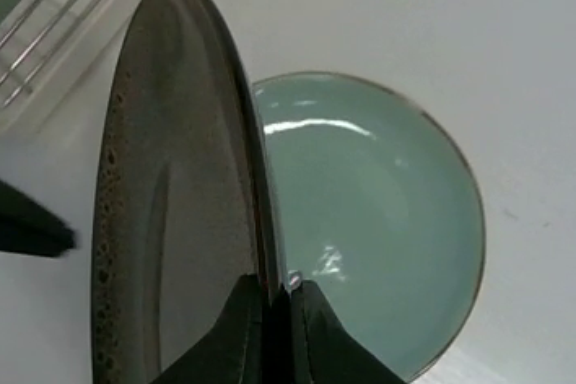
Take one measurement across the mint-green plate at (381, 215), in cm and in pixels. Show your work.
Physical size ≈ 18.4 cm
Edge pixels: (354, 79), (410, 376)
Size in the image = √((410 − 354)² + (376 − 79)²) = 302 px
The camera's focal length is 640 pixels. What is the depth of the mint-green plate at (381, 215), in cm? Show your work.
Distance from the camera = focal length × physical size ÷ size in the image = 640 × 18.4 ÷ 302 = 39.0 cm
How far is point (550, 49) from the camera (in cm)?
41.9
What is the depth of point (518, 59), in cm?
41.8
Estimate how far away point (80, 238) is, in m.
0.396
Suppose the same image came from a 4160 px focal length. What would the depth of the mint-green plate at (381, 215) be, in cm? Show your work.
Distance from the camera = focal length × physical size ÷ size in the image = 4160 × 18.4 ÷ 302 = 253.5 cm
